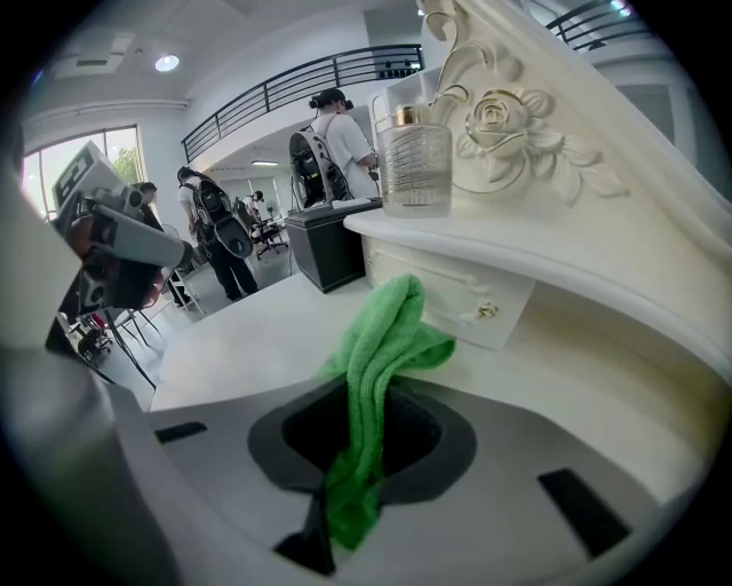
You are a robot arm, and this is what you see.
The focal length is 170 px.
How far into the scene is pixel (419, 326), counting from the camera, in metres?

I'd say 0.101 m.

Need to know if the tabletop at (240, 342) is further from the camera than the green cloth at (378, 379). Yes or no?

Yes.

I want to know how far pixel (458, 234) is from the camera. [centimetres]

Pixel (458, 234) sits about 9.8 cm away.

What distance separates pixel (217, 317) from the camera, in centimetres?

I'd say 21.6 cm.

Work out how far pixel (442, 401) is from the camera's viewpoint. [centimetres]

Estimated at 6.7 cm.

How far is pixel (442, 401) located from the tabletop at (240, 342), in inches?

About 8.0 in apart.

